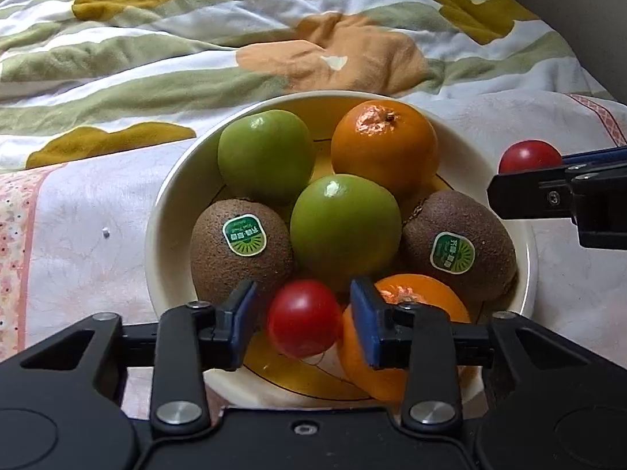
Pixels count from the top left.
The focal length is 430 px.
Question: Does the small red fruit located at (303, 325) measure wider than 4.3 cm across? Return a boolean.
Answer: false

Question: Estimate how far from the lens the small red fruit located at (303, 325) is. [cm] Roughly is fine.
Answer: 15 cm

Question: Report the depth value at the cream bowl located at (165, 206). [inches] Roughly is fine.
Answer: 9 in

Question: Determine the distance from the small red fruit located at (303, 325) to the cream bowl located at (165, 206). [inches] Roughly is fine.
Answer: 4 in

